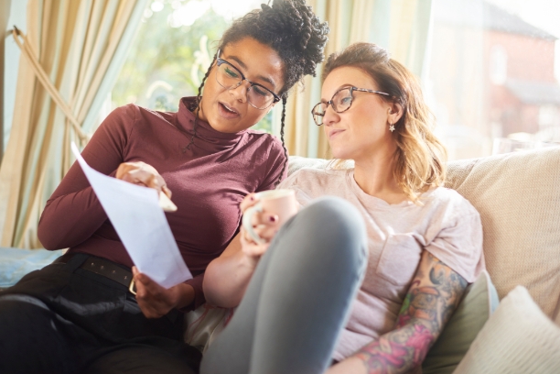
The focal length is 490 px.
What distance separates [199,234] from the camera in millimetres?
1395

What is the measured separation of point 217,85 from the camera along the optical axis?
57.2 inches

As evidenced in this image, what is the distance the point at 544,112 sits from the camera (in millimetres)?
2270

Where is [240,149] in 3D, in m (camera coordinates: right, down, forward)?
(-0.13, -0.12, 1.57)

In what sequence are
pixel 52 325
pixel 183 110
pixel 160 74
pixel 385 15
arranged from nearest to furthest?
1. pixel 52 325
2. pixel 183 110
3. pixel 385 15
4. pixel 160 74

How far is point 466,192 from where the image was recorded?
143 cm

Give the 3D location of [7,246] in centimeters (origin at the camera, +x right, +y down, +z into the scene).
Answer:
(-150, 33, 272)

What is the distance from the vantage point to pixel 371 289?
3.96ft

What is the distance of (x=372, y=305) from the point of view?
3.90 feet

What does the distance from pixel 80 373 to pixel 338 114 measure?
0.92 meters

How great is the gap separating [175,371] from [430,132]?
95cm

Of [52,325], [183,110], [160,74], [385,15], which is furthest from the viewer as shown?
[160,74]

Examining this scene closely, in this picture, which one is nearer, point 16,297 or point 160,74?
point 16,297

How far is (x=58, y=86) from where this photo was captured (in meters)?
2.80

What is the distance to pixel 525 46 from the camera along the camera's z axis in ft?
7.59

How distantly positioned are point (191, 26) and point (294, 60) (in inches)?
79.2

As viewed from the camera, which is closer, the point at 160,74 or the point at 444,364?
the point at 444,364

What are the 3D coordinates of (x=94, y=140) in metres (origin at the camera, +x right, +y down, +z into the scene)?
(-0.53, -0.13, 1.40)

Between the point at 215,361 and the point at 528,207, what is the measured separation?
86cm

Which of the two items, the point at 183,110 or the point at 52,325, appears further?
the point at 183,110

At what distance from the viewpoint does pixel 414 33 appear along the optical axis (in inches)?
97.7

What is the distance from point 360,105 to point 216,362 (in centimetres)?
75

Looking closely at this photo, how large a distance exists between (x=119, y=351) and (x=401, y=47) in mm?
2014
